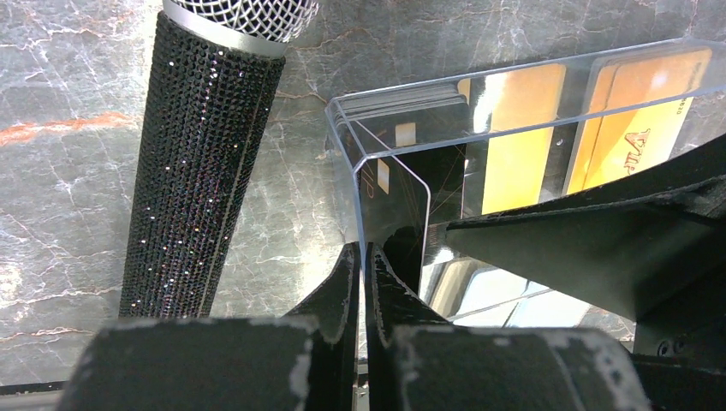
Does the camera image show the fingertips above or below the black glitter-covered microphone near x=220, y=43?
Below.
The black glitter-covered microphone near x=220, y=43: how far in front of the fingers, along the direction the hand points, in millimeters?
20 millimeters.
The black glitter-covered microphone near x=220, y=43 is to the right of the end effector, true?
No.
